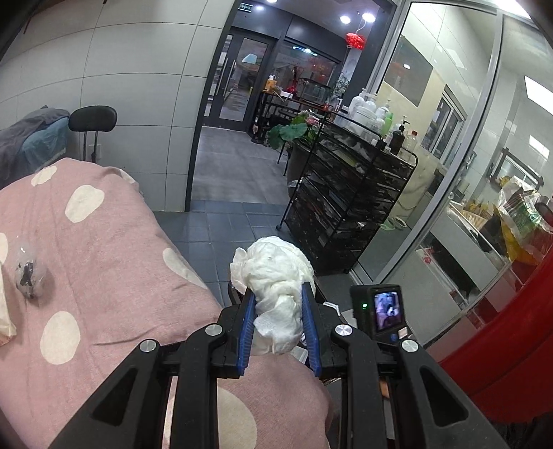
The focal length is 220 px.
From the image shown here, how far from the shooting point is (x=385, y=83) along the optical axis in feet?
3.97

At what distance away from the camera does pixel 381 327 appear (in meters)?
0.20

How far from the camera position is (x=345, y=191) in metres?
1.03

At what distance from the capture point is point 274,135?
2.07m

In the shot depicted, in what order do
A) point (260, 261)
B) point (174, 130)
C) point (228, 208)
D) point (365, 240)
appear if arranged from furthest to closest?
point (228, 208)
point (365, 240)
point (174, 130)
point (260, 261)

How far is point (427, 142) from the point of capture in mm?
1906

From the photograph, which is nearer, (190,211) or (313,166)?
(313,166)

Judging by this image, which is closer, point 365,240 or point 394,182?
point 394,182

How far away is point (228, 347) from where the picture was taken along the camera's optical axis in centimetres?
7.1

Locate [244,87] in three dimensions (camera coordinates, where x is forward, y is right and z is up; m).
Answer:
(3.674, -0.630, 2.682)

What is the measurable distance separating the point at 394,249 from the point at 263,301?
2.08 metres

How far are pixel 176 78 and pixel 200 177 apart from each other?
1349 mm

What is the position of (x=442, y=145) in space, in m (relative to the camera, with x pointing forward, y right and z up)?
(1.965, 1.988, 0.981)

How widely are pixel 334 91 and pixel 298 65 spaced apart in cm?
93.5

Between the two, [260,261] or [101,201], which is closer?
[260,261]

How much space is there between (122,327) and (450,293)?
1272 millimetres

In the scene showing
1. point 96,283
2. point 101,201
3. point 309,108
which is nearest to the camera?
point 96,283

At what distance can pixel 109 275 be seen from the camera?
175 mm

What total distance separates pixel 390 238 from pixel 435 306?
1.18 meters

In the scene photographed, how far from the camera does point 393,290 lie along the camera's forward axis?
248 mm

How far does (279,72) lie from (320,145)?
3.47 m

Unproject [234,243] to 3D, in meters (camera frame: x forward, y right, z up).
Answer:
(1.331, -0.255, -0.116)

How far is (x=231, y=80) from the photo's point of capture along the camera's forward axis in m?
3.50
